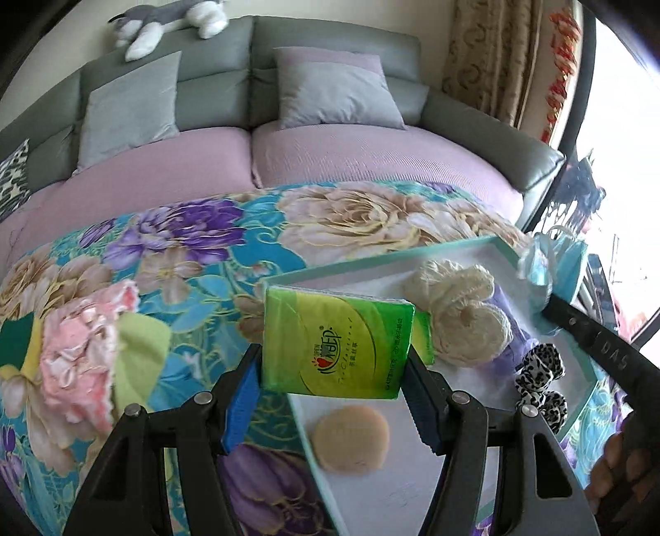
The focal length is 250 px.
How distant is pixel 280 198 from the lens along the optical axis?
338mm

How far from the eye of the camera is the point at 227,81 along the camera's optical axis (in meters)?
0.64

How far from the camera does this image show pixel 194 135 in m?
0.57

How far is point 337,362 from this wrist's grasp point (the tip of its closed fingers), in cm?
3.1

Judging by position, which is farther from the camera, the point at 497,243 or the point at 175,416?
the point at 497,243

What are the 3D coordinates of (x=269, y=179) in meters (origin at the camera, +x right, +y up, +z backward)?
(-0.113, 0.198, -0.444)

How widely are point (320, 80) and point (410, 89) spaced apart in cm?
50.7

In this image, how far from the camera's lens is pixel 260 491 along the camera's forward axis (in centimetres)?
12.1

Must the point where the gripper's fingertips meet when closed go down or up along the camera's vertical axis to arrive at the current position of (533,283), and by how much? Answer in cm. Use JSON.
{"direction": "up", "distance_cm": 3.5}

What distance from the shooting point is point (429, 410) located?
7.2 cm

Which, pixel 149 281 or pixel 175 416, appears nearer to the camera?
pixel 175 416

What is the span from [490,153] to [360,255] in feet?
2.58

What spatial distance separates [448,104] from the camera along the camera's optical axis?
813 millimetres

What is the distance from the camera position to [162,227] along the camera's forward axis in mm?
280

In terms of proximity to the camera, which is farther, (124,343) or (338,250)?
(338,250)

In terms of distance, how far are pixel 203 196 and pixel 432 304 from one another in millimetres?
369

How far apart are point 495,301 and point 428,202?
0.22 meters

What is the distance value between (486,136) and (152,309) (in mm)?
1060

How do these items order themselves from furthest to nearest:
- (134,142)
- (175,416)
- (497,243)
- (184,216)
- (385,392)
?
(134,142) > (184,216) > (497,243) > (385,392) > (175,416)

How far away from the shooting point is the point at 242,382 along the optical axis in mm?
83

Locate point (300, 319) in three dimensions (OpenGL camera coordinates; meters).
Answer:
(-0.011, -0.014, -0.099)

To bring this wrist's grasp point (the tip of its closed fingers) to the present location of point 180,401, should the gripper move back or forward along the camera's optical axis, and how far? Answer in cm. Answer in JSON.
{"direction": "forward", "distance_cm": 2.2}

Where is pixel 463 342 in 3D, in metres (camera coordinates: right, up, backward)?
(0.106, -0.046, -0.178)

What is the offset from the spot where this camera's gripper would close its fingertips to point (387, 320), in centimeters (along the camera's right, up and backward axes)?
(2.4, 2.0, 3.1)

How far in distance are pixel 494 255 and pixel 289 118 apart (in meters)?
0.64

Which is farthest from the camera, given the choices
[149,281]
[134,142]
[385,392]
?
[134,142]

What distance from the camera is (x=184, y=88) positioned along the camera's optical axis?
57.5cm
